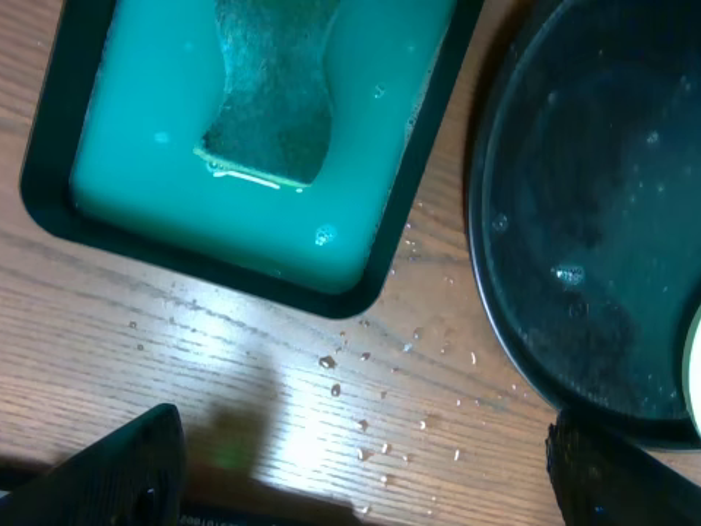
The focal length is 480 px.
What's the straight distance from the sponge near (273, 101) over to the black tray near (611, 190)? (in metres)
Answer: 0.220 metres
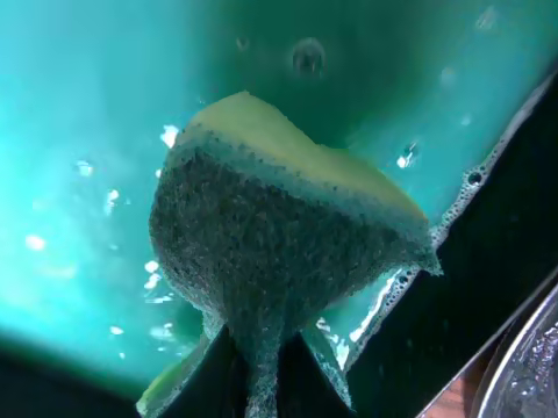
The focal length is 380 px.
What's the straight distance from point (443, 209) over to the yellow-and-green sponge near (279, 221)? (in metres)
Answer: 0.068 metres
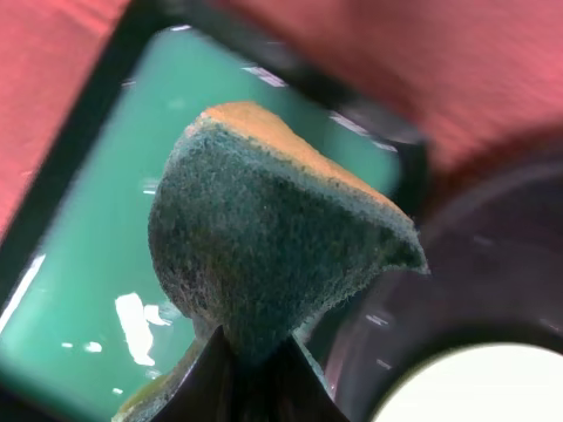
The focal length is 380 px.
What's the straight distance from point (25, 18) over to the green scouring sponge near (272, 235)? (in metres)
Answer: 0.240 metres
